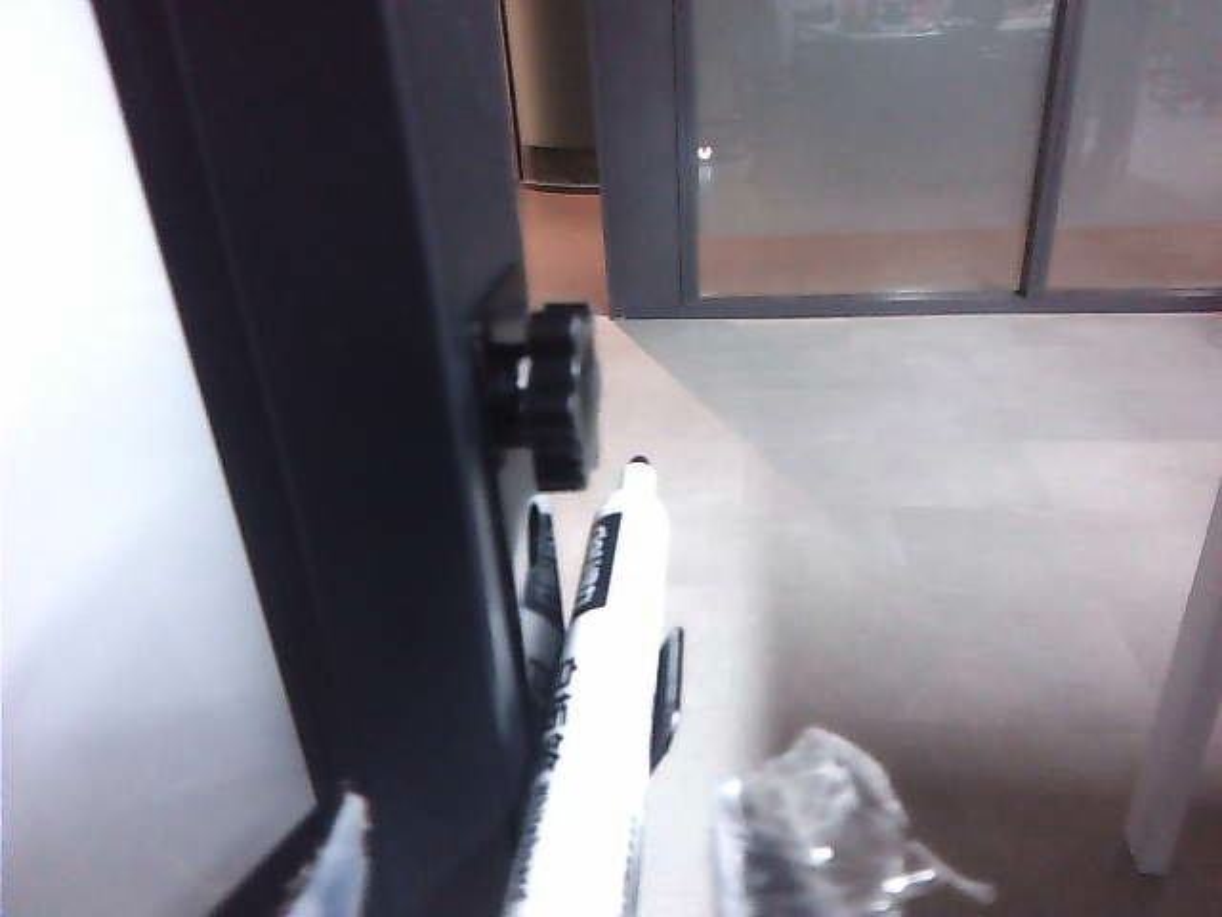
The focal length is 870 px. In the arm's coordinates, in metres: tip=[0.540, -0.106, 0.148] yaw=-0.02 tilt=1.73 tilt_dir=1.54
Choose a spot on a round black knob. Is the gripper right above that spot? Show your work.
Round black knob: at (558, 396)
Going straight down, the gripper lands at: (550, 875)
Gap right in the image: about 0.004 m
Gap up in the image: about 0.019 m
Image right, in the arm's axes = (cos(yaw), sin(yaw)) = (cos(-0.02), sin(-0.02)) = (1.000, -0.020)
Image up, in the arm's axes = (-sin(yaw), cos(yaw)) = (0.020, 1.000)
Move = gap right * image right + gap up * image up = 0.004 * (1.000, -0.020) + 0.019 * (0.020, 1.000) = (0.004, 0.019) m
Target = tip + move = (0.540, -0.106) + (0.004, 0.019) = (0.544, -0.087) m
Distance to move = sqrt(0.004^2 + 0.019^2) = 0.019 m
Lined up (within 0.02 m)? 0.019 < 0.02, so yes
